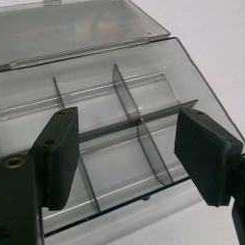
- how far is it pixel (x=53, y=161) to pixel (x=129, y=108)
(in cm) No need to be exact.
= 14
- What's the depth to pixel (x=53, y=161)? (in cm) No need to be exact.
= 7
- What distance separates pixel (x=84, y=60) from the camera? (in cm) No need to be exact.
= 20
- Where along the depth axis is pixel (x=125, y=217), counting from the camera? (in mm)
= 174
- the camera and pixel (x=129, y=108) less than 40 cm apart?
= Yes.
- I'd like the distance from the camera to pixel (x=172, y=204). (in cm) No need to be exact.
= 19
